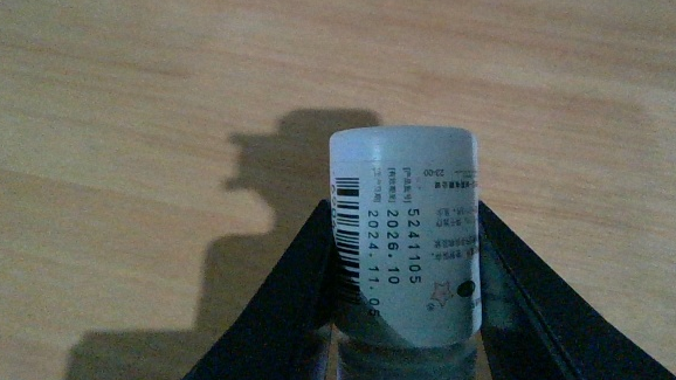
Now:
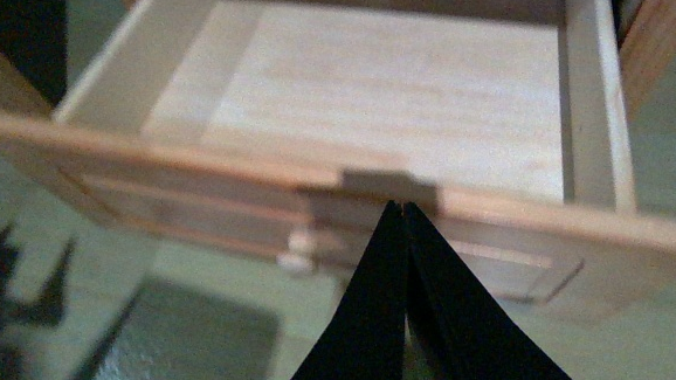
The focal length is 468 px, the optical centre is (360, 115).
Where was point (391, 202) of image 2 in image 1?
on the gripper
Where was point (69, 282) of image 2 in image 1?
out of view
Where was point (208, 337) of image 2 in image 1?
out of view
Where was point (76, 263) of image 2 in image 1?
out of view
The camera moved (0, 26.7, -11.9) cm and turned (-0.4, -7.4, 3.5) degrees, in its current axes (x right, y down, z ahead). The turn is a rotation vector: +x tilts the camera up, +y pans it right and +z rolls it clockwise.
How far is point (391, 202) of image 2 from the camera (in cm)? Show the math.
In image 1: it moves with the camera, so can't triangulate
Depth by eye: about 9.8 cm
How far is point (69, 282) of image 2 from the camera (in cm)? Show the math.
In image 1: out of view, so can't triangulate
Depth by eye: about 55.4 cm
